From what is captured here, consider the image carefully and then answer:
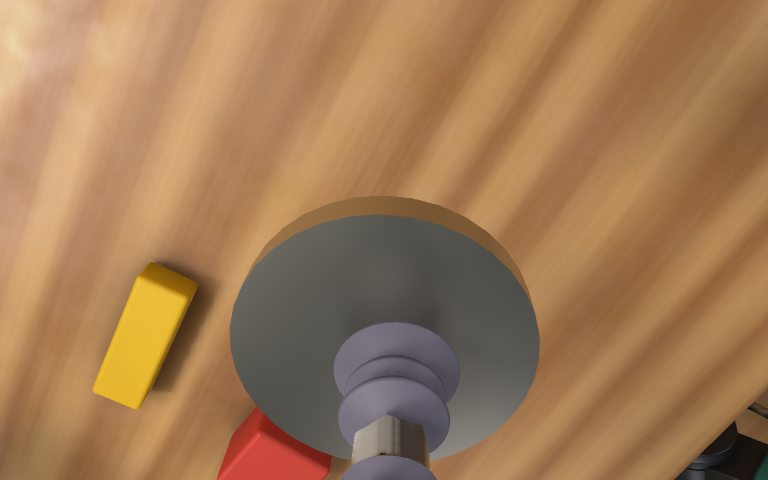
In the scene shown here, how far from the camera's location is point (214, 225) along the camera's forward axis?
0.336m

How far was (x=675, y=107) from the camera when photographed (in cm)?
30.0

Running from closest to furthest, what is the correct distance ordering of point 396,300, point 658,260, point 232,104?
1. point 396,300
2. point 232,104
3. point 658,260

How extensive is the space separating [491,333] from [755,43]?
0.824 ft

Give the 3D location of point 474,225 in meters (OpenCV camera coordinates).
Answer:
(0.017, -0.003, 0.114)

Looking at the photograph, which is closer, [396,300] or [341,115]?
[396,300]

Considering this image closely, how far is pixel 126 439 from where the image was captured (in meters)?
0.406

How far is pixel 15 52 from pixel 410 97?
19.2 centimetres

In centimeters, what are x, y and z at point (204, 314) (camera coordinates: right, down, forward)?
(-10.5, 4.3, 36.1)

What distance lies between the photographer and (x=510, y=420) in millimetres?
387

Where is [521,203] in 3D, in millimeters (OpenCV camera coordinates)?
(72, -19, 324)

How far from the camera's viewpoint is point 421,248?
109 mm

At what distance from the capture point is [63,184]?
1.079 ft

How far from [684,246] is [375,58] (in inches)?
7.53

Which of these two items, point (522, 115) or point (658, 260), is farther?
point (658, 260)

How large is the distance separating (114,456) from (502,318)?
1.254 ft

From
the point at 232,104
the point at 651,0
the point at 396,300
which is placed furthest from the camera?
the point at 232,104

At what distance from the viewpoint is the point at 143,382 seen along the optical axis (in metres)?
0.359

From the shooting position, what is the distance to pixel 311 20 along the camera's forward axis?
28.8 centimetres

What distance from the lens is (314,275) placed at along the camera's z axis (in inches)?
4.45

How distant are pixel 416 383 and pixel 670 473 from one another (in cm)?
36.8

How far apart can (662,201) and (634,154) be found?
1.23 inches

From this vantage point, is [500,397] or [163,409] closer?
[500,397]
